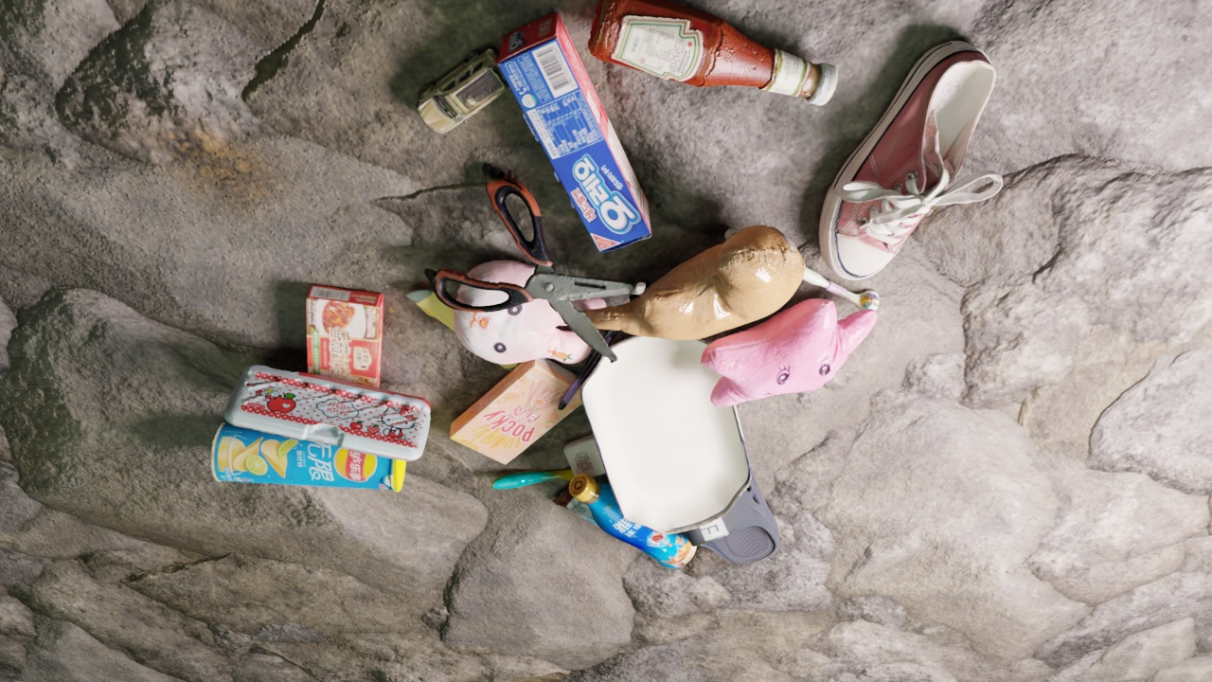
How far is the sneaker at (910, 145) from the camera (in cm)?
77.7
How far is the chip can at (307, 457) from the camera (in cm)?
102.0
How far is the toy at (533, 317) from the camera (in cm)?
89.9
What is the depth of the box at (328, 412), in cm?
93.1
